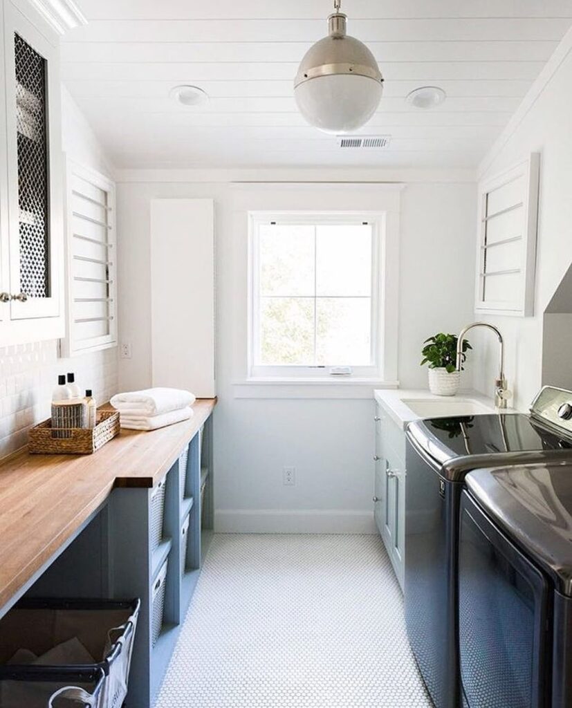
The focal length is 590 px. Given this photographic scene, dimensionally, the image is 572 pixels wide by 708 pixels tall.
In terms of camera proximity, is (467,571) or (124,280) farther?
(124,280)

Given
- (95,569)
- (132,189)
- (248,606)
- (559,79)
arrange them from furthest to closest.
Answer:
(132,189) → (248,606) → (559,79) → (95,569)

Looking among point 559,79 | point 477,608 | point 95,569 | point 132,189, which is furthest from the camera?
point 132,189

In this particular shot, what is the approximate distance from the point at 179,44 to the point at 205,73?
198mm

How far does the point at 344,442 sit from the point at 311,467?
0.24 meters

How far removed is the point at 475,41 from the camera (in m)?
2.22

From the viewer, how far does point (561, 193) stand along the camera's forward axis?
89.8 inches

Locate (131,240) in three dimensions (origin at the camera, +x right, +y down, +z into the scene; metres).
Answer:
(-0.86, -0.63, 3.28)

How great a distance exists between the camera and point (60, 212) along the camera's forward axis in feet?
6.43

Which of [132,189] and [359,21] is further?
[132,189]

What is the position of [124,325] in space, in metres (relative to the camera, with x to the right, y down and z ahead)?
(-0.91, -0.16, 3.32)

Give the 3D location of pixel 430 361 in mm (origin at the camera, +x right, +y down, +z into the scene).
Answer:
(784, 43, 3205)

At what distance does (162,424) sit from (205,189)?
56.2 inches

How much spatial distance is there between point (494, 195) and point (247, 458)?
1.95m

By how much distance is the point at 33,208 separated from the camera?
5.82 feet

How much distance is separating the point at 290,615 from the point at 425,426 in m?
1.09

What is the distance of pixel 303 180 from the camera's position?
10.8ft

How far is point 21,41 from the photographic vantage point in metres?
1.71

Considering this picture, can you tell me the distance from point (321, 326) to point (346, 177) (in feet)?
2.79

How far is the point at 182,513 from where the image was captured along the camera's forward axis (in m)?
2.54

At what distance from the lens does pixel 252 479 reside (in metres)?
3.42

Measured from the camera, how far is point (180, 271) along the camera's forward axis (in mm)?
3256
